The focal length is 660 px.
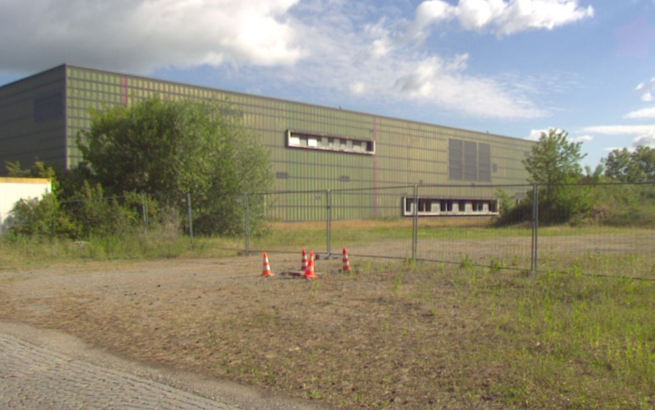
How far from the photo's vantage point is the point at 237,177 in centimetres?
2993

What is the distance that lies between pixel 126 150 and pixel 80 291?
1763 cm

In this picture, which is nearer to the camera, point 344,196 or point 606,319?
point 606,319

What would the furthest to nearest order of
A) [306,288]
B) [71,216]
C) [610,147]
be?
[610,147] → [71,216] → [306,288]

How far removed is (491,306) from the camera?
31.3 ft

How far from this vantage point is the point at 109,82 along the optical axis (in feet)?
143

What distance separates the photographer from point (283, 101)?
177 ft

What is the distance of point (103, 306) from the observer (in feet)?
33.7

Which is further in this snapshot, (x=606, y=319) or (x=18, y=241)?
(x=18, y=241)

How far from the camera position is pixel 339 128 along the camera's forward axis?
58728 mm

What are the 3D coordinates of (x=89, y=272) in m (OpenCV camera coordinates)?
(-5.46, 1.50, 15.50)

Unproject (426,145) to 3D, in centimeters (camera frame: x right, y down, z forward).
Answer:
(1025, -601, 6789)

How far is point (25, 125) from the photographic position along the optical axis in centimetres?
4567

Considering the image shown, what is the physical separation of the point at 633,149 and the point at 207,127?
62.4m

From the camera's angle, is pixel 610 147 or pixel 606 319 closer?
pixel 606 319

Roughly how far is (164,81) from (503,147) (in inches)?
1815

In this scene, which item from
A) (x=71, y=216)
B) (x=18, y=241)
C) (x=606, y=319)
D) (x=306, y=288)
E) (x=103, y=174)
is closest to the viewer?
(x=606, y=319)

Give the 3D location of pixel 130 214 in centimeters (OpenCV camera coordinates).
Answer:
(-794, 37, 2718)

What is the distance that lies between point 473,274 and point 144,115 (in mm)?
21340

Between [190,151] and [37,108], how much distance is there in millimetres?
20595

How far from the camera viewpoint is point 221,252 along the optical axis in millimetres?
20841

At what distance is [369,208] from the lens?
6144 cm

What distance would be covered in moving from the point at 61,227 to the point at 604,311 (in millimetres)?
21875
